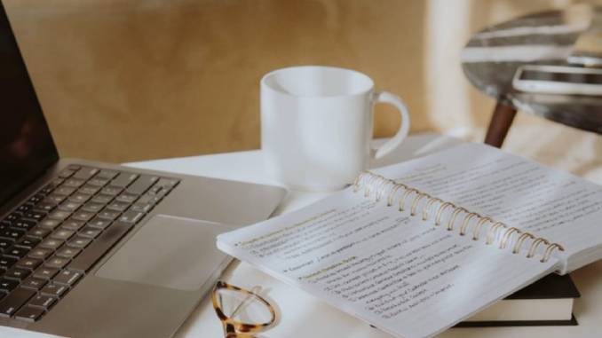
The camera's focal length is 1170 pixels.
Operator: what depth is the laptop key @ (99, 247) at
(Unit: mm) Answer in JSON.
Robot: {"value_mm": 844}
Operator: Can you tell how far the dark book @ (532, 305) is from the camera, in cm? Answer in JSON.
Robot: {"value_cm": 77.6}
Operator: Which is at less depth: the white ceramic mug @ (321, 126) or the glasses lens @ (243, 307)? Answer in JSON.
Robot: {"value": "glasses lens"}
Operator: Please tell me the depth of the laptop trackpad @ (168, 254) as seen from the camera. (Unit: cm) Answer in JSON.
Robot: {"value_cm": 84.2}
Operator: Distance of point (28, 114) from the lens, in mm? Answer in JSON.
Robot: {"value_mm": 963}
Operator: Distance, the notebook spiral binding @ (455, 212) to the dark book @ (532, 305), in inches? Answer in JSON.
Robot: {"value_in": 4.0}
